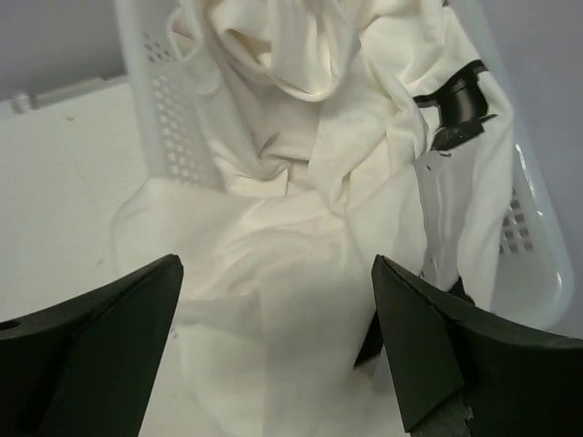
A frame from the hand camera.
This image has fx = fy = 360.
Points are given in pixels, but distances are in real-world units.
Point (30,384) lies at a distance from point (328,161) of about 22.8 cm.
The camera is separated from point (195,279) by 23.4 cm.
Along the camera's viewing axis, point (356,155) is 26.6 cm out.
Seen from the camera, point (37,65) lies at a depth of 35.6 cm.
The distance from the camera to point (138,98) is 26.3 cm.
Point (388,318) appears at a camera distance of 12.7 cm.
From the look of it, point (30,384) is 6.4 cm from the camera.
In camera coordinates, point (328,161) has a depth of 26.5 cm.
